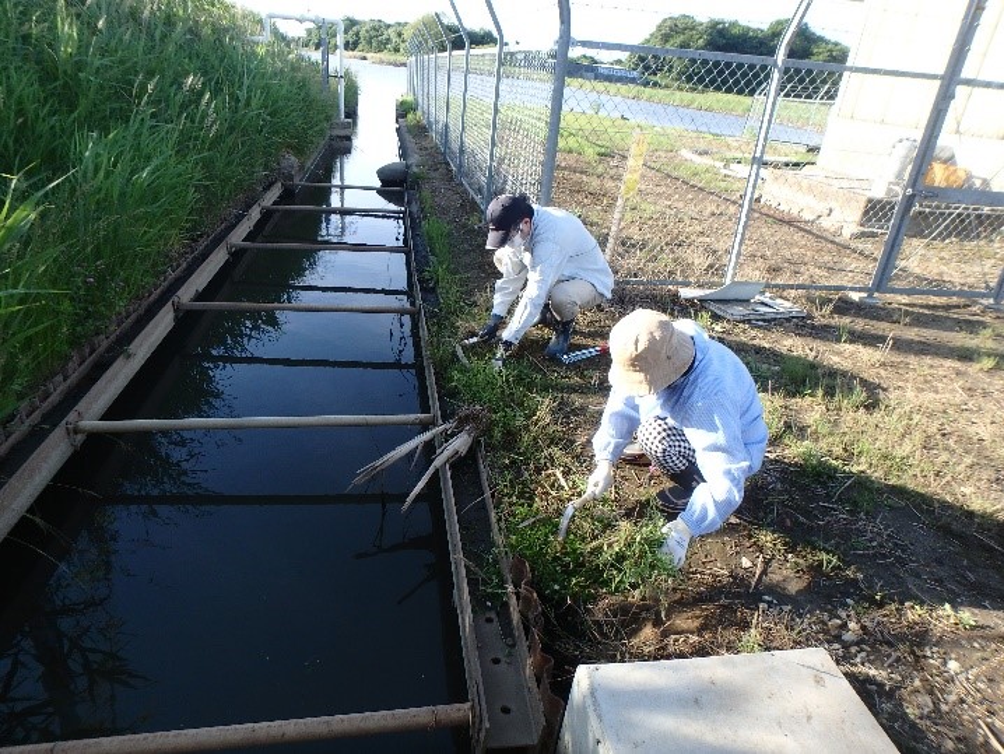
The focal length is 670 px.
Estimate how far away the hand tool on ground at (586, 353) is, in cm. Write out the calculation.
Endpoints: (559, 361), (608, 348)
Actual size ≈ 33.9 cm
Apparent size = sqrt((608 - 559)^2 + (361 - 348)^2) = 51 px
Distance from the camera = focal length * actual size / apparent size = 670 * 33.9 / 51 = 445.4 cm
